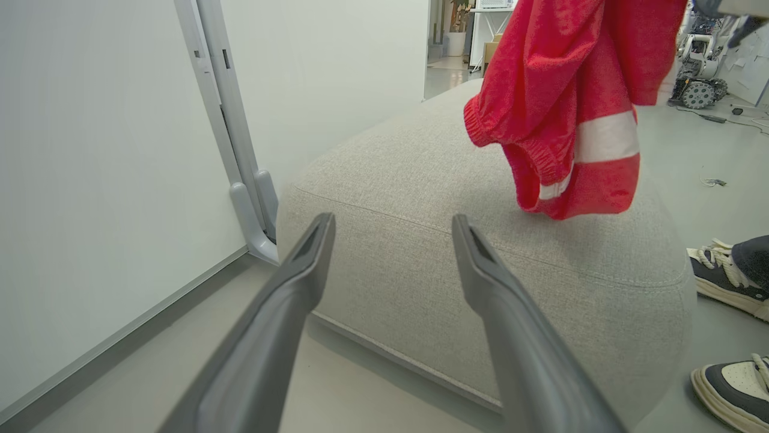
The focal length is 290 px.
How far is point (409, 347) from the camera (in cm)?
40.8
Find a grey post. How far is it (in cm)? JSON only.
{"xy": [240, 174], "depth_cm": 66.7}
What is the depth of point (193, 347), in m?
0.562
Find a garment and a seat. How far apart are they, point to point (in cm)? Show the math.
Garment: pixel (565, 102), depth ≈ 23.2 cm
Seat: pixel (420, 252), depth ≈ 34.4 cm
Offset in the image plane ≈ 17.1 cm
Depth offset = 34.4 - 23.2 = 11.2 cm
Distance = sqrt(offset in the image plane^2 + depth offset^2) = sqrt(17.1^2 + 11.2^2) = 20.4 cm
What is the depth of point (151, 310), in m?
0.549
